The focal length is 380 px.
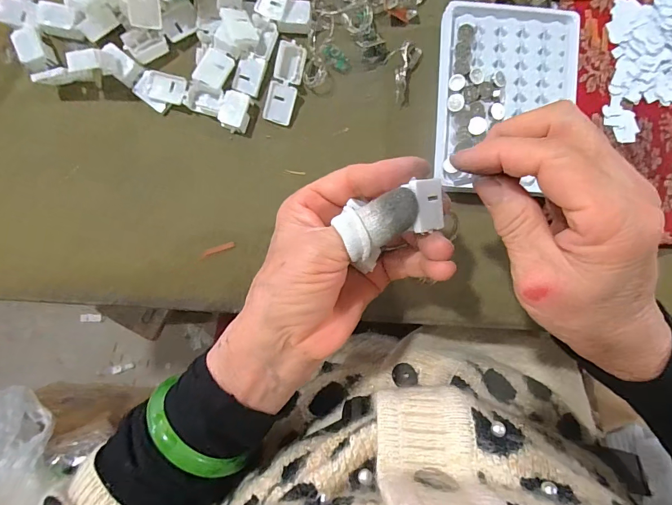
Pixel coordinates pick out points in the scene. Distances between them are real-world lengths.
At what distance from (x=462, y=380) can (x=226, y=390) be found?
6.86 inches

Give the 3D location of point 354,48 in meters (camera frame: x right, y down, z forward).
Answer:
(0.014, -0.151, 0.281)

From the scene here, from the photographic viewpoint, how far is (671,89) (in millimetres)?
262

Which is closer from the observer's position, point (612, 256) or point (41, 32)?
point (612, 256)

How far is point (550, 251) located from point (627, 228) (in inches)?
1.24

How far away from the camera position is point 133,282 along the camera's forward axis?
0.955 ft

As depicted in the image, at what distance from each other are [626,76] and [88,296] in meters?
0.425

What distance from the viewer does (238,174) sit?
29.2cm

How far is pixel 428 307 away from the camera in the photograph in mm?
283

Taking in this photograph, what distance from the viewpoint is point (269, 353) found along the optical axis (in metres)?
0.208

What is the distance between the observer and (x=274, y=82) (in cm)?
28.2

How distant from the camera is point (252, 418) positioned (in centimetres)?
23.5

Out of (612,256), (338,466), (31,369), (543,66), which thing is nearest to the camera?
(612,256)

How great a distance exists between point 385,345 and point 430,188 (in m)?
0.164

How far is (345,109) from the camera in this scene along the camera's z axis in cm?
28.8

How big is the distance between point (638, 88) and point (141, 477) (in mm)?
417

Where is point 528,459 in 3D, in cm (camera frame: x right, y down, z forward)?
(9.8, 10.5, 18.6)

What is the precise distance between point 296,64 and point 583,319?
9.82 inches

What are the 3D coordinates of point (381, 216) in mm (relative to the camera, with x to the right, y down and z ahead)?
(23, -18, 189)

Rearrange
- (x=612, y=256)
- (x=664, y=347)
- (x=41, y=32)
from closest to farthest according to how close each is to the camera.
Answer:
(x=612, y=256), (x=664, y=347), (x=41, y=32)

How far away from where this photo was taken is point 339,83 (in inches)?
11.33

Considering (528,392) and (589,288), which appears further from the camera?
(528,392)
